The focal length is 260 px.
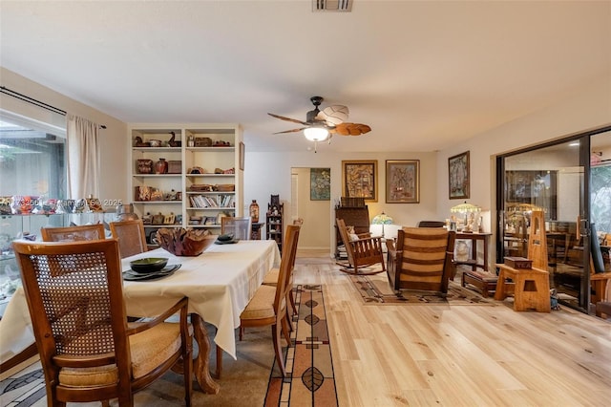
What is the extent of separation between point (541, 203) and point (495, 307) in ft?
5.39

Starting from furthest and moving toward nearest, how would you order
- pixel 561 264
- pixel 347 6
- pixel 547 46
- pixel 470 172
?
pixel 470 172 > pixel 561 264 > pixel 547 46 > pixel 347 6

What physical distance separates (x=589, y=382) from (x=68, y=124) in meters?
5.14

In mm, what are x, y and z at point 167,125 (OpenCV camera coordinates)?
(-2194, -1238, 4180)

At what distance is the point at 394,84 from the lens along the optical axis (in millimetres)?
2646

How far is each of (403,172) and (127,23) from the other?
220 inches

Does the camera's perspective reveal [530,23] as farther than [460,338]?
No

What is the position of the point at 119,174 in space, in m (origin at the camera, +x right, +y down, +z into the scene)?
(-2.81, -0.44, 3.97)

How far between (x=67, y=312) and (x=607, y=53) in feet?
12.9

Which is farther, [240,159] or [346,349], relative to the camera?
[240,159]

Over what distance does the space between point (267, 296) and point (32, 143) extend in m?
3.01

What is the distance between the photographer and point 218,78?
2.53 meters

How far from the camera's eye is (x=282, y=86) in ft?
8.72

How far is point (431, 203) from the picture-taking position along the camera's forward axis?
6129 mm

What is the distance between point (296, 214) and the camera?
6566mm

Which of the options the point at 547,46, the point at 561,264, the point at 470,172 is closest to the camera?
the point at 547,46

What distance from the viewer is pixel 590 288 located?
287cm

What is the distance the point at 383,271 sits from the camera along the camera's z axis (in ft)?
14.9

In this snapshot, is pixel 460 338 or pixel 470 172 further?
pixel 470 172

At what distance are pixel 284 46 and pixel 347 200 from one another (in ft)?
13.6

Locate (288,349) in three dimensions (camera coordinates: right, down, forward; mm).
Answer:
(-135, 1176, 2123)

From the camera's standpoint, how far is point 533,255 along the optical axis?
3.08m

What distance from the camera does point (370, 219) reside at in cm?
602
